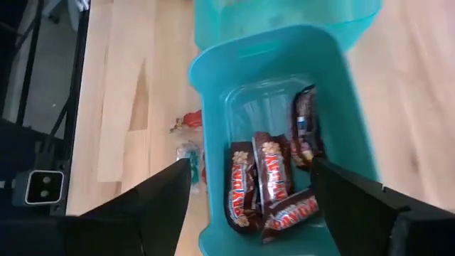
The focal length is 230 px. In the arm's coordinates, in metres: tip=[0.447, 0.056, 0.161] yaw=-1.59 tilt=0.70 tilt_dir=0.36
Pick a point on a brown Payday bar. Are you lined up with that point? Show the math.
Brown Payday bar: pixel (296, 208)
Spot straight below the gripper: (282, 182)
Gap right in the picture ≈ 0.011 m
Gap up in the picture ≈ -0.024 m
Picture right, in the arm's axes = (cos(yaw), sin(yaw)) = (cos(-1.59), sin(-1.59)) = (-0.019, -1.000)
Picture up, in the arm's axes = (-sin(yaw), cos(yaw)) = (1.000, -0.019)
Move = gap right · picture right + gap up · picture up = 0.011 · (-0.019, -1.000) + (-0.024) · (1.000, -0.019) = (-0.024, -0.011) m
Target = tip + move = (0.447, 0.056) + (-0.024, -0.011) = (0.423, 0.045) m
Length of the move = √((-0.024)² + (-0.011)²) = 0.026 m
Lined up (within 0.02 m)? 0.026 ≥ 0.02, so no
